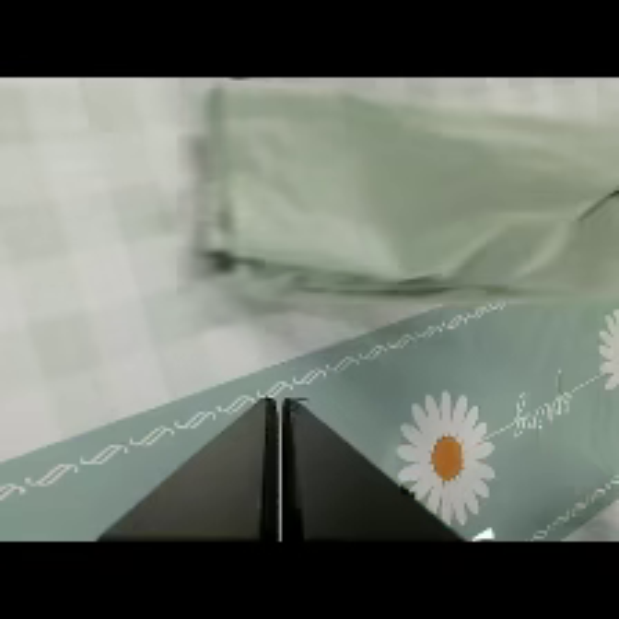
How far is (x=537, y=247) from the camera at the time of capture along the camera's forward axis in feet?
2.328

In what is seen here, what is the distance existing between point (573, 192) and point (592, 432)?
0.270m

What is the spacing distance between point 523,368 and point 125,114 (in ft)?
1.480

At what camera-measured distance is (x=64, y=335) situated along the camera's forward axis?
438 mm

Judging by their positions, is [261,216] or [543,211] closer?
[261,216]

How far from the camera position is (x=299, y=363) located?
532 millimetres

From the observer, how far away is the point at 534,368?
682 millimetres

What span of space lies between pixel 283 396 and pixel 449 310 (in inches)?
7.93

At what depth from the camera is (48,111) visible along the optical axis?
450 mm

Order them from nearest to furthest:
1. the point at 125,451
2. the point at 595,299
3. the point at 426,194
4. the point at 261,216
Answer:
the point at 125,451 < the point at 261,216 < the point at 426,194 < the point at 595,299

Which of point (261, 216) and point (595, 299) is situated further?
point (595, 299)

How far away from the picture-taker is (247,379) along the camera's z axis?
505 mm

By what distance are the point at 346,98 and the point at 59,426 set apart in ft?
1.217

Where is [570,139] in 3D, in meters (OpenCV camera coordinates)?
(0.324, -0.208, 0.762)

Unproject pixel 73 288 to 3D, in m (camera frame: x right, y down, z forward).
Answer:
(-0.144, -0.021, 0.445)

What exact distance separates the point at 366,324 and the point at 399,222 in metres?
0.105

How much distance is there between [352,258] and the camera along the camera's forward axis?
0.574m

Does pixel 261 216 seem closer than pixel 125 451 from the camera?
No

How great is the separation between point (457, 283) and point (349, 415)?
0.598ft

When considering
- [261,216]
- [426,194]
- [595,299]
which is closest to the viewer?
[261,216]

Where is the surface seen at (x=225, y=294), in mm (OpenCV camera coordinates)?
(-48, -20, 504)

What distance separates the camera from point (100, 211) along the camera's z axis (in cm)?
46.2

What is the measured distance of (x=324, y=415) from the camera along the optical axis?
537 mm
